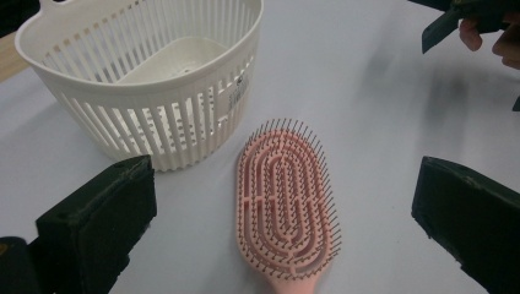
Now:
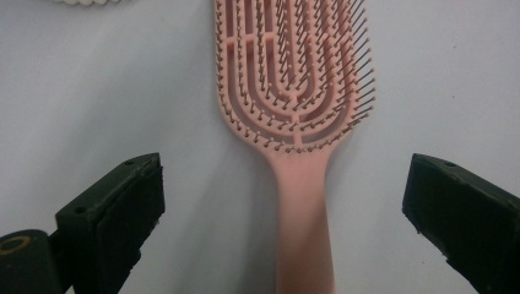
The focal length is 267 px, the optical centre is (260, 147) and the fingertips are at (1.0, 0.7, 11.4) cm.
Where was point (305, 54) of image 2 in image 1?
[296, 211]
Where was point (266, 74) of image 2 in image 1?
[270, 222]
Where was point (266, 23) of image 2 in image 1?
[270, 190]
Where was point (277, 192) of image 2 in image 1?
out of view
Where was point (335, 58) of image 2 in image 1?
[315, 213]
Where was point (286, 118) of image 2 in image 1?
[284, 254]
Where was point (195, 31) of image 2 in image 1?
[223, 191]
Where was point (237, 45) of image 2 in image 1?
[251, 203]
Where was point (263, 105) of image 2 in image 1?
[268, 245]
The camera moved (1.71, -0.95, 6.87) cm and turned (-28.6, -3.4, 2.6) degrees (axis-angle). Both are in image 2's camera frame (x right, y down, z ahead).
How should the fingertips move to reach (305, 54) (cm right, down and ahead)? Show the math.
Same point in image 1: (296, 211)
Lens distortion: small, but the parallax is too slight for a reliable depth
Estimated depth ≈ 13.4 cm
Right of the camera = (x - centre x) × depth / focal length = (305 - 260) × 13.4 / 267 = 2.3 cm
Down from the camera = (y - centre y) × depth / focal length = (54 - 147) × 13.4 / 267 = -4.7 cm
Offset = (right, down, depth) - fingertips = (2.3, -4.7, 13.4) - (1.0, 0.7, 11.4) = (1.3, -5.4, 2.0) cm
Between the fingers? no
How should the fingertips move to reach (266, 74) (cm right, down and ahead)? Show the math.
Same point in image 1: (270, 222)
Lens distortion: small
Without the rotation = (270, 222) rotated by (28.6, 3.4, -2.6) degrees = (286, 85)
Shift in x = 286 - 266 = 20 px
Pixels from centre = 286 - 260 = 26 px
Depth = (focal length × move right - pixels from centre × move ahead) / shift = (267 × 1.71 - 26 × 6.87) / 20 = (456.57 - 178.62) / 20 = 277.95 / 20 = 13.9 cm
Right of the camera = (x - centre x) × depth / focal length = (266 - 260) × 13.9 / 267 = 0.3 cm
Down from the camera = (y - centre y) × depth / focal length = (74 - 147) × 13.9 / 267 = -3.8 cm
Offset = (right, down, depth) - fingertips = (0.3, -3.8, 13.9) - (1.0, 0.7, 11.4) = (-0.7, -4.5, 2.5) cm
Between the fingers? no
